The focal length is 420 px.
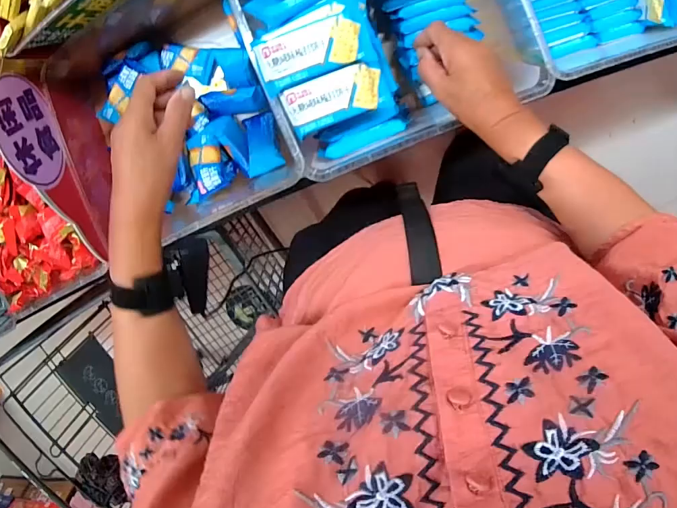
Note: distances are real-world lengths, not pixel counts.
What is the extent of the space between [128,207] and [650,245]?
1.379 feet

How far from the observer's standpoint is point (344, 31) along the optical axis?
34.9 centimetres

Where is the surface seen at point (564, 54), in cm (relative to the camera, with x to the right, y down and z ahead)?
(29.4, -26.2, 44.3)

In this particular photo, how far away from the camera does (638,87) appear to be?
1083mm

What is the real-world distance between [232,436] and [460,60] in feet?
1.183

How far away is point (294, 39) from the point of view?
0.353 meters

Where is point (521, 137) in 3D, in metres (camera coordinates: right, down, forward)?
(0.167, -0.106, 0.345)

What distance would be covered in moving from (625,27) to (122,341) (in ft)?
2.378

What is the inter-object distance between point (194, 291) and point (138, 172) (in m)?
0.125

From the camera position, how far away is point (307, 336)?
0.266m

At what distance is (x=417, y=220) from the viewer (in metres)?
0.372

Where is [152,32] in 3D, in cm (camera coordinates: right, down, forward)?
(-28.6, -31.3, 50.4)

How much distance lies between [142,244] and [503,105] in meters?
0.348

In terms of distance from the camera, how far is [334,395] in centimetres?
22.8

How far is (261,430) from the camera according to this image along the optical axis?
215 millimetres

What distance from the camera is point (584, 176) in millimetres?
316

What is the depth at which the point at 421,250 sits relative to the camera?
33.9cm
